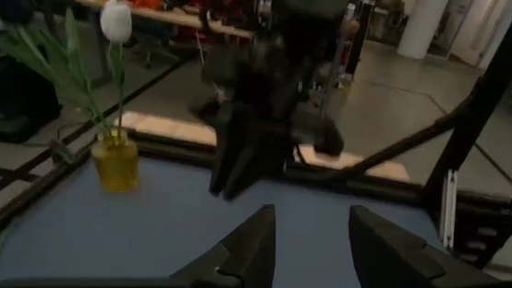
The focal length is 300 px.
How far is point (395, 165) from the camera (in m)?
0.806
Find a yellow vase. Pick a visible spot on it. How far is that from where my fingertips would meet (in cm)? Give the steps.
Where the fingertips would meet: at (317, 221), depth ≈ 11.0 cm
Yellow vase: at (114, 150), depth ≈ 50.6 cm
Ahead = object depth - fingertip depth = 50.6 - 11.0 = 39.6 cm
Right of the fingertips ≈ -30.8 cm
Down from the fingertips ≈ -5.0 cm
Distance = √(ahead² + right² + down²) = √(39.6² + (-30.8)² + (-5.0)²) = 50.4 cm
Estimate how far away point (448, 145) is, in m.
0.596
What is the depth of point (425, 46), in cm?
520.1
